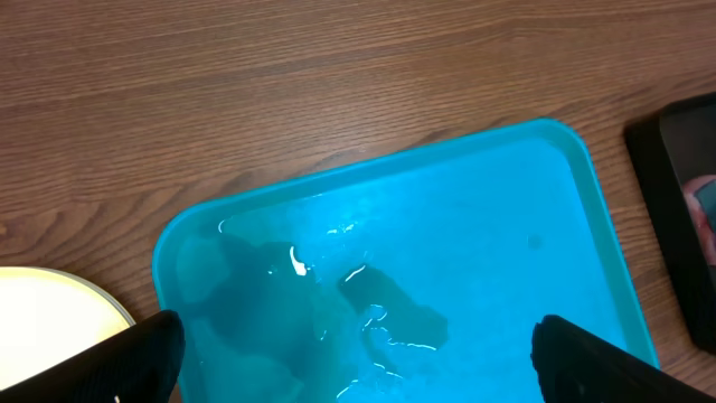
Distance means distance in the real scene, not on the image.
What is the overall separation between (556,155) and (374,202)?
0.20 m

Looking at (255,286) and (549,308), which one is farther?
(549,308)

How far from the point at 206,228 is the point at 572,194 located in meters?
0.35

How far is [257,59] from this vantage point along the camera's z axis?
326 millimetres

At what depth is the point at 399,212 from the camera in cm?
33.2

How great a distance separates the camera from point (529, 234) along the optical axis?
0.35 metres

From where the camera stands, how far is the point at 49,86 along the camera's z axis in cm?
29.1

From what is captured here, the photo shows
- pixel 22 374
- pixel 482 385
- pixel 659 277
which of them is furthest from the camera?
pixel 659 277

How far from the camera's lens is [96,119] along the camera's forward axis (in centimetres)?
29.4

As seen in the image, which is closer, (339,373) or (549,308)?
(339,373)

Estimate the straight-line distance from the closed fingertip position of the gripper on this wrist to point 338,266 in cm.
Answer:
22.2

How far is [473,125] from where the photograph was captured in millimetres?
360

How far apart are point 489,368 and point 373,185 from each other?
19.8 cm

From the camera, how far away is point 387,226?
0.33 meters

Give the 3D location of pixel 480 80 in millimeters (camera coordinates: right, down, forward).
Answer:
(122, -124, 368)

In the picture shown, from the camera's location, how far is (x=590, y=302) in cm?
35.8

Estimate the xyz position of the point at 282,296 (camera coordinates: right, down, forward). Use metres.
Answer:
(-0.065, 0.078, 0.303)

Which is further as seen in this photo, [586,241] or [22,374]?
[586,241]

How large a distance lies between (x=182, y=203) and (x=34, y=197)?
0.356 feet

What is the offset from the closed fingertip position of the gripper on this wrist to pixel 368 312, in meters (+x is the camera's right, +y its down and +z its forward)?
(0.008, 0.062, 0.220)

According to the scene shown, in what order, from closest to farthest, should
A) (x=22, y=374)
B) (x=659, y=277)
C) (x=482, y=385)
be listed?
(x=22, y=374) → (x=482, y=385) → (x=659, y=277)

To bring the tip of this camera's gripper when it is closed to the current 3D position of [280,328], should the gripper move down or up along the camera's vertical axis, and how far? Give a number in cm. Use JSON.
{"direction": "down", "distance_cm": 7.0}

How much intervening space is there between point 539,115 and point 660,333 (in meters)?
0.26

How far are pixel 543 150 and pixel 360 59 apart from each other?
0.20 metres

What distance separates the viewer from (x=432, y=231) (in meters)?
0.34

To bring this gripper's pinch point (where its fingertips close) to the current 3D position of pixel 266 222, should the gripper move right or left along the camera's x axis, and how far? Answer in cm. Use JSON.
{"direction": "left", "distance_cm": 7.8}

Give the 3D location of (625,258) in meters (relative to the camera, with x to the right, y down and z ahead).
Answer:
(0.277, 0.058, 0.376)
